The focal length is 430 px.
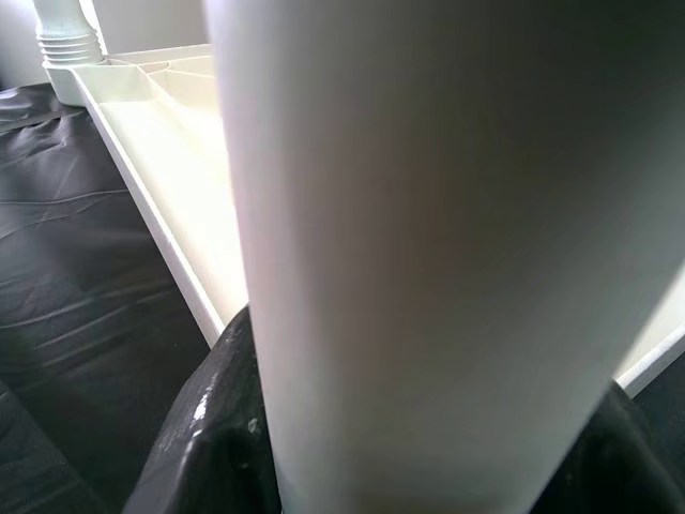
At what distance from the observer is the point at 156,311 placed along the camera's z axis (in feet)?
0.604

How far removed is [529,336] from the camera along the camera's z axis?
1.97 inches

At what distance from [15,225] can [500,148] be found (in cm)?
27.9

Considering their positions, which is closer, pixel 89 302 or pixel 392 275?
pixel 392 275

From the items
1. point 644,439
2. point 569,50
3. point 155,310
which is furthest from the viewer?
point 155,310

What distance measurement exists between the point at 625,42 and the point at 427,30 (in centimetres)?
1.7

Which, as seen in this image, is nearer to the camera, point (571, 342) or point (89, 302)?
point (571, 342)

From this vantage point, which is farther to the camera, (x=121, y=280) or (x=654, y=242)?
(x=121, y=280)

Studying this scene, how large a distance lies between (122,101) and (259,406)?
36.7 cm

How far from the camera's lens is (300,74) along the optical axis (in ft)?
0.140

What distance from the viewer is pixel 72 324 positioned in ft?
0.582

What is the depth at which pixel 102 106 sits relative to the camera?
1.132ft

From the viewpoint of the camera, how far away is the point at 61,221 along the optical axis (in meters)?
0.243

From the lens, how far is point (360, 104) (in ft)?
0.136

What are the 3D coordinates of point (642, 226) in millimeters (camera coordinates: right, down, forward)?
(32, -3, 45)

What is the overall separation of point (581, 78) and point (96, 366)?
175mm

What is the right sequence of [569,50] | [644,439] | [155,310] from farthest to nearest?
1. [155,310]
2. [644,439]
3. [569,50]

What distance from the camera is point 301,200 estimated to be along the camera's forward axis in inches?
1.90

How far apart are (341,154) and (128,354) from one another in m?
0.154

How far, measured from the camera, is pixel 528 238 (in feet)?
0.144

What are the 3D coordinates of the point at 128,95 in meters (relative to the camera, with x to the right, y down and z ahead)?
(-0.176, -0.129, 0.354)

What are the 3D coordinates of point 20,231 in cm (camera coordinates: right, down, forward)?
(-17.5, -1.1, 23.3)
